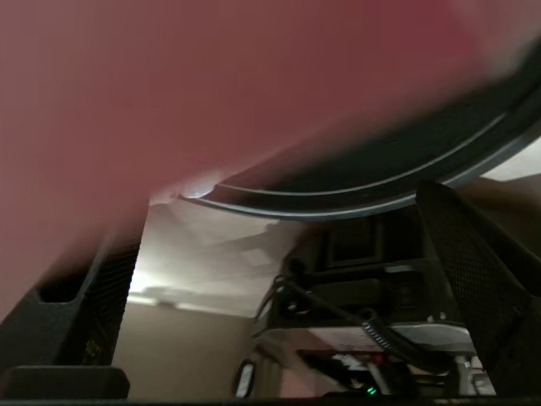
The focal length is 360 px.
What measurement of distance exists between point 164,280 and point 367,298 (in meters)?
0.835

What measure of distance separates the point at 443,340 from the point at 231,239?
1.699ft

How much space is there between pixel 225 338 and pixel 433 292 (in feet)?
3.136

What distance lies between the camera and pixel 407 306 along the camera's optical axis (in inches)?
16.34

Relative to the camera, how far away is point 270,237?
803 mm

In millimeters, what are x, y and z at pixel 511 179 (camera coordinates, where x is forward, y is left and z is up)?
(546, -356, 34)

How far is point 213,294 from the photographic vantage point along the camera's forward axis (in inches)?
45.35

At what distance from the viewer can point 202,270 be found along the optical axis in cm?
101.1

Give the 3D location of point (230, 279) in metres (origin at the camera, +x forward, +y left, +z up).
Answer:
(1.032, 0.115, -0.220)

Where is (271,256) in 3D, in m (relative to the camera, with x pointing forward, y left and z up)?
(0.878, -0.001, -0.129)

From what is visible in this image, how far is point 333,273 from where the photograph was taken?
0.497 meters

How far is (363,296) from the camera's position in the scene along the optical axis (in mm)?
445

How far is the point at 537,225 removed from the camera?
21.61 inches

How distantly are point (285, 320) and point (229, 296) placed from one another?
2.203ft

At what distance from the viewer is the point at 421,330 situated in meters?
0.408

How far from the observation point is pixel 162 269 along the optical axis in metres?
1.065

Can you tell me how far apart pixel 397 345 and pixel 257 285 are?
64.0 centimetres
